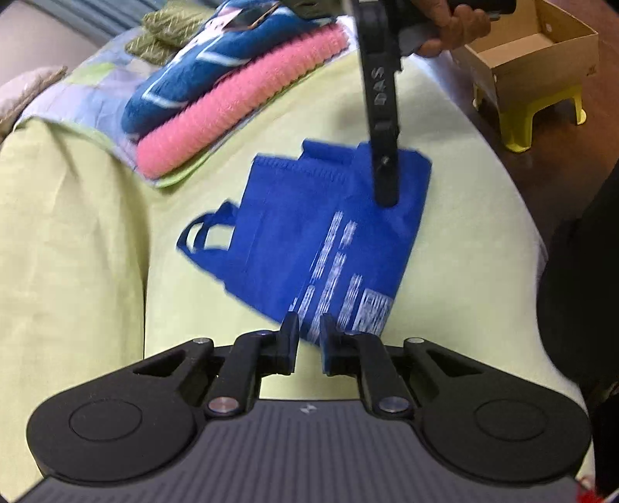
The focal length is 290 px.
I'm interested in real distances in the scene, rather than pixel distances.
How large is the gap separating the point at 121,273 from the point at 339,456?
0.523 metres

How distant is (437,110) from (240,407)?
31.9 centimetres

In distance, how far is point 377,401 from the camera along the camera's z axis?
0.198 ft

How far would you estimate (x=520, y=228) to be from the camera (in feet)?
0.585

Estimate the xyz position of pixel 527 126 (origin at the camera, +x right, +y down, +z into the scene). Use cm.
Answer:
(49.4, -28.5, 47.2)

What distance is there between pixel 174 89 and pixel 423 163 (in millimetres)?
479

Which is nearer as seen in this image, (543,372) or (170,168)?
(543,372)

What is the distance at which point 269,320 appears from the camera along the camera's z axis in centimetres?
26.6

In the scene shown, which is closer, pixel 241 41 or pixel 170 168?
pixel 241 41

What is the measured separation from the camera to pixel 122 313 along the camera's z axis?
0.410 metres

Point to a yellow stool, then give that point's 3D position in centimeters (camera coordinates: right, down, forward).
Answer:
(517,127), at (47.3, -28.2, 48.5)

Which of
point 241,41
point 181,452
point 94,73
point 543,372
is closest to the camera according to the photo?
point 181,452

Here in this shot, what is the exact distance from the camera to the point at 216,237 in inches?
15.03

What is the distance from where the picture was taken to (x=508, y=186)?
195 millimetres

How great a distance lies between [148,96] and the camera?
46.0cm

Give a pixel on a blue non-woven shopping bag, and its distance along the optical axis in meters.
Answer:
(325, 232), 0.234 meters

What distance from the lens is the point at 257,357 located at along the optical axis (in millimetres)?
90

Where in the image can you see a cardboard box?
(538,58)

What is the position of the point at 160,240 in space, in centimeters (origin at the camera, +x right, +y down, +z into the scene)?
(-29.6, -2.1, 52.3)

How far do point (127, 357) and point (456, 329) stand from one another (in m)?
0.464
